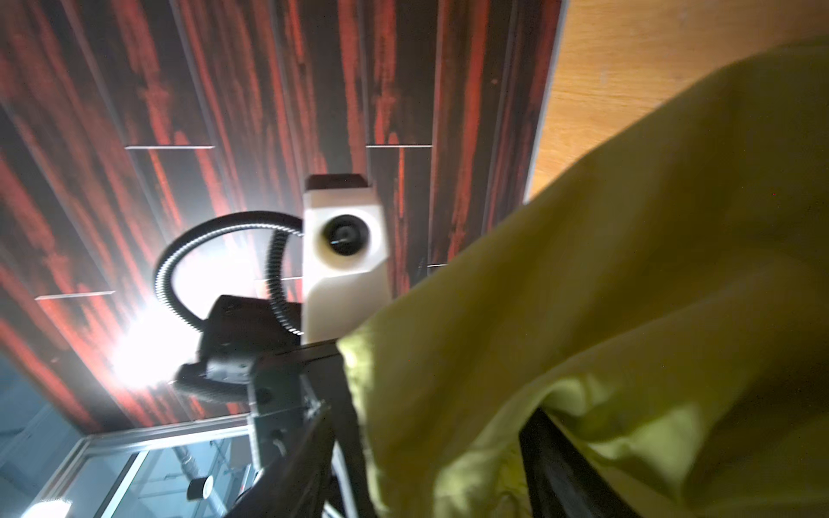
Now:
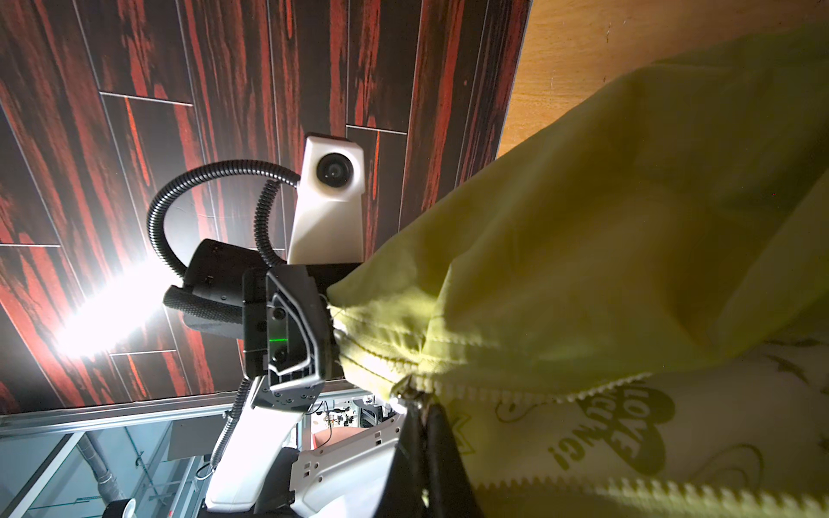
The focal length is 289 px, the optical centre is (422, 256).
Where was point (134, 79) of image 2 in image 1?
[155, 129]
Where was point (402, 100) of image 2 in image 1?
[425, 111]
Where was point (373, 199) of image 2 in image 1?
[400, 217]
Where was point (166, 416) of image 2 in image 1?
[223, 434]
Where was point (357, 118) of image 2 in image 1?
[378, 136]
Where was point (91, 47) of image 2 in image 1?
[113, 105]
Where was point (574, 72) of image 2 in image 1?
[634, 68]
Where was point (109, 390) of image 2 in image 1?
[172, 412]
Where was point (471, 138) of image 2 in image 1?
[503, 141]
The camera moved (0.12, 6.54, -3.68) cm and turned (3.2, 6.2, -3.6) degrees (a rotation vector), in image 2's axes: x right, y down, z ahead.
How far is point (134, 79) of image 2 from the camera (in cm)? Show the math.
Match in image 1: (155, 129)
Lens distortion: small, but non-square pixels can throw off triangulation
Depth by eye ~ 41.2 cm
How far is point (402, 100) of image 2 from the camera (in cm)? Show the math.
Match in image 1: (425, 111)
Lens distortion: small, but non-square pixels can throw off triangulation
Depth by eye ~ 51.8 cm
